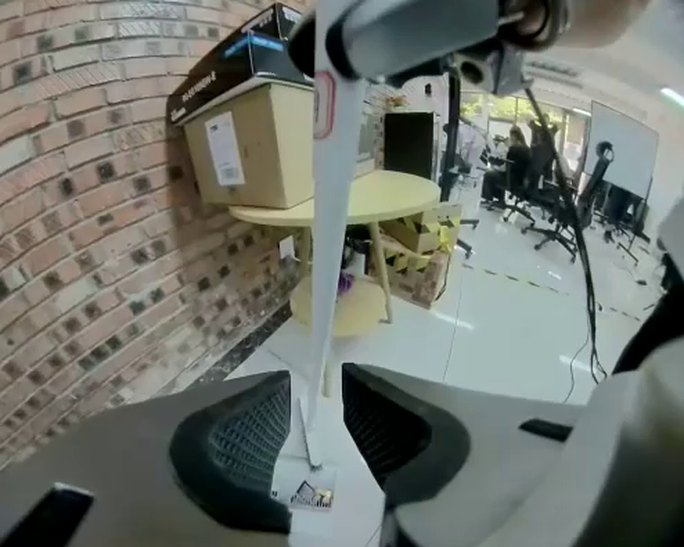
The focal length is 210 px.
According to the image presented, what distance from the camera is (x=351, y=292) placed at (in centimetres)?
85.1

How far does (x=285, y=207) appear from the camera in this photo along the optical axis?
0.380 metres

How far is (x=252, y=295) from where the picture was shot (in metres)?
0.836

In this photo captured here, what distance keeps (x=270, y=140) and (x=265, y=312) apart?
0.791 m

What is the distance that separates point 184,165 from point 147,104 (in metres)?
0.197

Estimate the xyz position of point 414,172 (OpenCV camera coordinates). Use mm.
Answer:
(623, -835, 1621)

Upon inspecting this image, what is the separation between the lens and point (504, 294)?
121.8cm

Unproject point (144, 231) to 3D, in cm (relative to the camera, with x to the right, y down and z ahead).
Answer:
(-51.7, -10.8, 40.3)

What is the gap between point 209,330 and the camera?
2.228ft

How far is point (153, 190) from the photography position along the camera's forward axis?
1.283ft

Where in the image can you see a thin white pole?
[331,236]

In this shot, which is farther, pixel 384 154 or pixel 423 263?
pixel 384 154

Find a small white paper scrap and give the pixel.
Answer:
[310, 493]

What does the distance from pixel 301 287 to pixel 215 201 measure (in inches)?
20.11

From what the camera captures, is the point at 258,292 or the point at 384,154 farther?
the point at 384,154

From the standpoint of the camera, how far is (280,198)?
1.227 feet

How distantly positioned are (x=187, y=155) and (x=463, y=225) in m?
2.457

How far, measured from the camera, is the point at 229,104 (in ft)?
0.972

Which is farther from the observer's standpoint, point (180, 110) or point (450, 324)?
point (450, 324)
